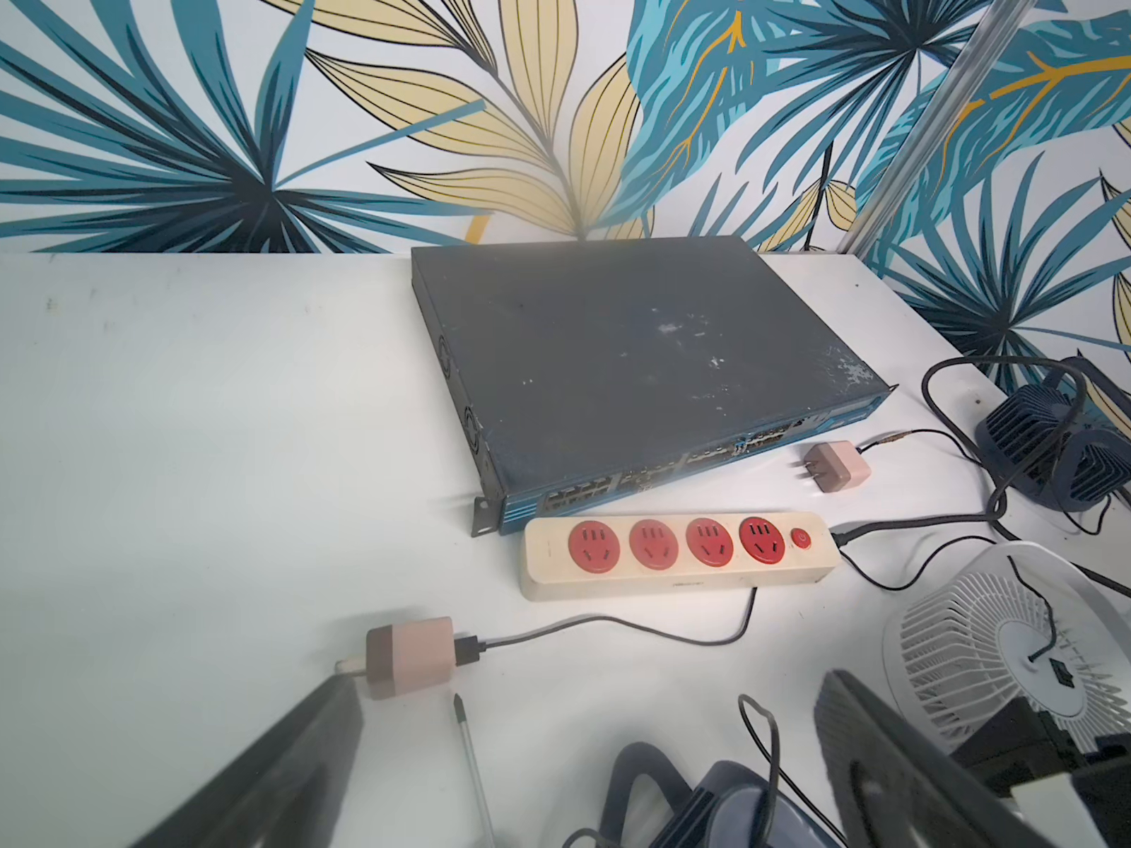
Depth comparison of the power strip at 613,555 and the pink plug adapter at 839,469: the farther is the pink plug adapter.
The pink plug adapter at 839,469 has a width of 4.9 cm.
